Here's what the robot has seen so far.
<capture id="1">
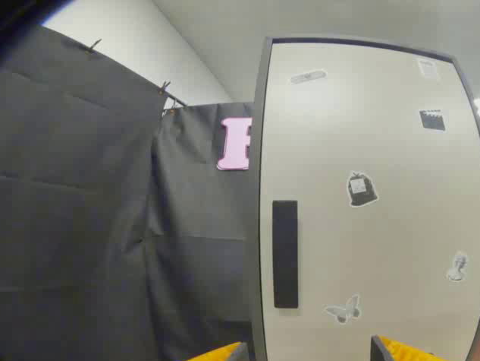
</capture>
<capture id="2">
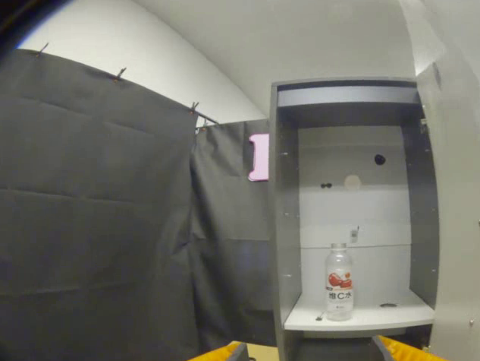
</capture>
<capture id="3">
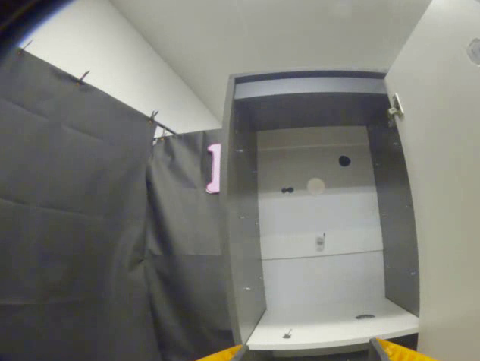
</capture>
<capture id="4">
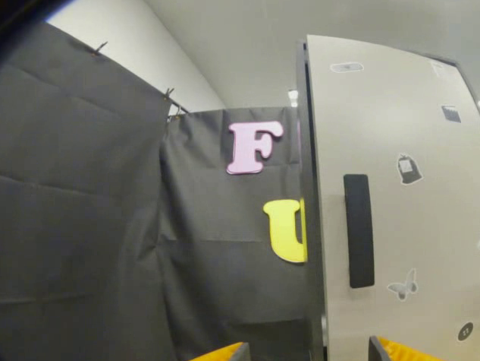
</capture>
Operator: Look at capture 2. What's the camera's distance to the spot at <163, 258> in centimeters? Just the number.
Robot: 116.9
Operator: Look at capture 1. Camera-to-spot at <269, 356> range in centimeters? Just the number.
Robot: 27.2
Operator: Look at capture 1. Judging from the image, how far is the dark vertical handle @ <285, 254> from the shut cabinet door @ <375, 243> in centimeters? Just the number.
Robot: 12.6
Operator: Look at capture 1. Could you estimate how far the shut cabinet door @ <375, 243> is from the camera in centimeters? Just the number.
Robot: 27.7
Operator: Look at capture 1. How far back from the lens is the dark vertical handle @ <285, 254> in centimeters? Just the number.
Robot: 29.5
